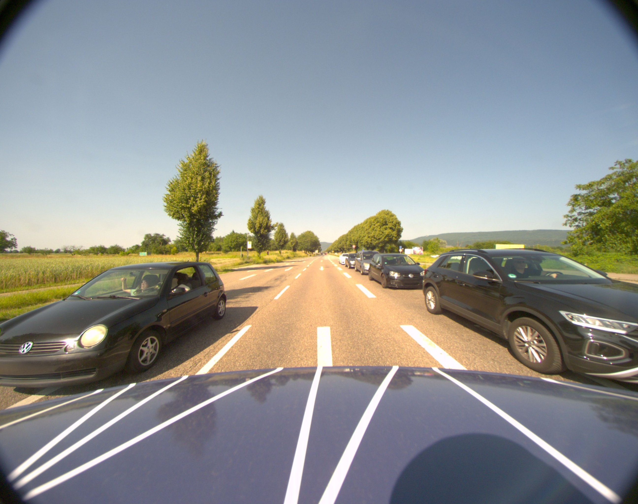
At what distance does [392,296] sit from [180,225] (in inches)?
682

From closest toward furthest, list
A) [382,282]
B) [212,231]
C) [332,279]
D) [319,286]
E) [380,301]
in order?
[380,301], [382,282], [319,286], [332,279], [212,231]

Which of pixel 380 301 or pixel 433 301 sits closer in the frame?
pixel 433 301

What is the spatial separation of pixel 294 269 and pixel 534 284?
19982mm

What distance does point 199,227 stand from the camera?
1827cm

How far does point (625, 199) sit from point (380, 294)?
90.0 ft

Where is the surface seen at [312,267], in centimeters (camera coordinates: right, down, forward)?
(-82, 141, 2440)

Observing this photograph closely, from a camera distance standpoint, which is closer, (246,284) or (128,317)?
(128,317)

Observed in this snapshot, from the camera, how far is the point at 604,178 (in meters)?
21.4

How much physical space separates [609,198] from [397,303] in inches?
1367

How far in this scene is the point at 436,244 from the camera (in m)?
79.9

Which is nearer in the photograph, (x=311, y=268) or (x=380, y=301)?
(x=380, y=301)

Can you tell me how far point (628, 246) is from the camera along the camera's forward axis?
2000 cm

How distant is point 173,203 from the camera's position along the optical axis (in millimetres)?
17068

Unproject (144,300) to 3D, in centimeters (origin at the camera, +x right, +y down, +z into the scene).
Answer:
(-295, 77, 375)

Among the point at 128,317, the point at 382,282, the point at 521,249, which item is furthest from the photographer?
the point at 521,249

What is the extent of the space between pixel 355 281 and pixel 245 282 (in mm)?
6360

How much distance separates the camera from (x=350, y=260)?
20740 millimetres

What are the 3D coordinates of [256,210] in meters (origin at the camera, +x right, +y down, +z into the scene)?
(-10.73, -7.51, 37.95)

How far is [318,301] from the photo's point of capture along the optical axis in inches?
299

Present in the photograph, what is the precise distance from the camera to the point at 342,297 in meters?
8.25

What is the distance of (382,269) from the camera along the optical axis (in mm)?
9786

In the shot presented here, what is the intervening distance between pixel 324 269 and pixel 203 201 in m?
11.7
